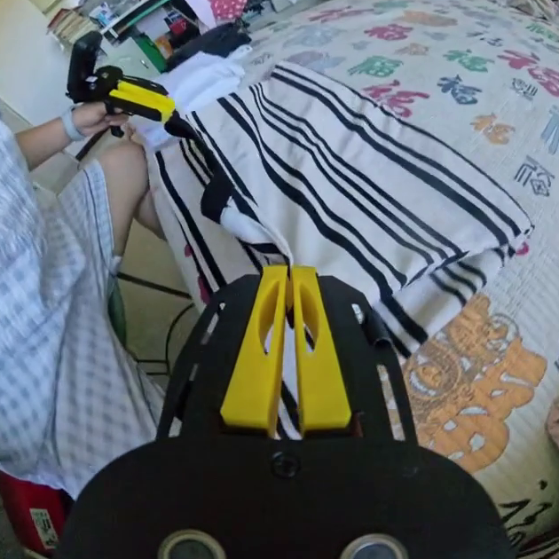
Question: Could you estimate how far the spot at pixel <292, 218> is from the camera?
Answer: approximately 290 mm

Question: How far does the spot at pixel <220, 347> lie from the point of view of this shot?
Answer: approximately 79 mm

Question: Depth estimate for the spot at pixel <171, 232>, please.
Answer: approximately 398 mm

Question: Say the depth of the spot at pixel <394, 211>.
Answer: approximately 258 mm

